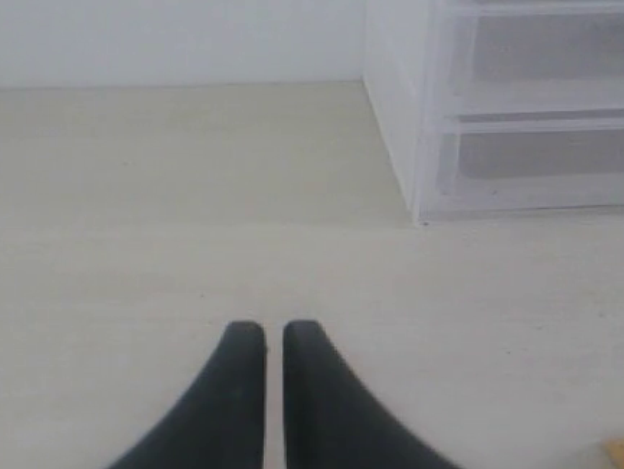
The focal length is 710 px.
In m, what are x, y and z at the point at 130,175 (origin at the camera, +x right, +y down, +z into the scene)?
(-0.138, -0.045, 0.532)

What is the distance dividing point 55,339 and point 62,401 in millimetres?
47

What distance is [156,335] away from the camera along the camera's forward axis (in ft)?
1.276

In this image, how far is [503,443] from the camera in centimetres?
33.5

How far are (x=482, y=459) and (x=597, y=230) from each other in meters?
0.212

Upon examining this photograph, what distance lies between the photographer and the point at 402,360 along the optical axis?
0.377 meters

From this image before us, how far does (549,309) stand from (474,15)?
0.565 feet

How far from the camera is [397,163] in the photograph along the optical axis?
20.63 inches

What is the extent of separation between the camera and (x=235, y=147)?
22.42 inches

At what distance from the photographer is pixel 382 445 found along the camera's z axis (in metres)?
0.078

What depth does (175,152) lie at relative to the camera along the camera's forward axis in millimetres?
562

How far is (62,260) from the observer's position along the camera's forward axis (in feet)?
1.457

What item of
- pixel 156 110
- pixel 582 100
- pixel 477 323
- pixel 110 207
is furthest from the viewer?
pixel 156 110

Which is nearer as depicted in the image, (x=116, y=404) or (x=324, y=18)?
(x=116, y=404)

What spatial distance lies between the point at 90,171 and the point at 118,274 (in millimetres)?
139

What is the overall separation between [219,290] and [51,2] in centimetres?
35.2

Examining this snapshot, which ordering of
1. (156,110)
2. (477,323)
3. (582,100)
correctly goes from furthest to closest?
(156,110), (582,100), (477,323)

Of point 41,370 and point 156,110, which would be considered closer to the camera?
point 41,370

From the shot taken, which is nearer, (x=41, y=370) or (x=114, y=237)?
(x=41, y=370)

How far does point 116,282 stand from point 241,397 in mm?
356

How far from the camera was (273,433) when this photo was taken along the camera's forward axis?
11.3 cm

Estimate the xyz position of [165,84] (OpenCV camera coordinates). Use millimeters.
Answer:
(-140, -142, 663)

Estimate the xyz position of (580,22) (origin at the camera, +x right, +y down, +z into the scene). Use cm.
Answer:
(15.6, -12.4, 42.0)
